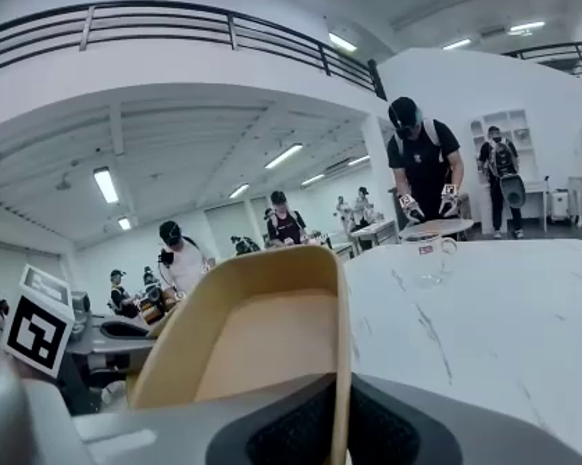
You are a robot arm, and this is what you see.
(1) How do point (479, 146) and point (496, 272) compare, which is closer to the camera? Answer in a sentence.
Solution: That's point (496, 272).
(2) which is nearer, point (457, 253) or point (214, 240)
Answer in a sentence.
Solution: Point (457, 253) is closer to the camera.
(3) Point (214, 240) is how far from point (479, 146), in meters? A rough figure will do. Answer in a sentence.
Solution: It comes to 6.8 meters.
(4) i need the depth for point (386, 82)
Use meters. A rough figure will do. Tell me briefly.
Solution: Maybe 3.7 meters.
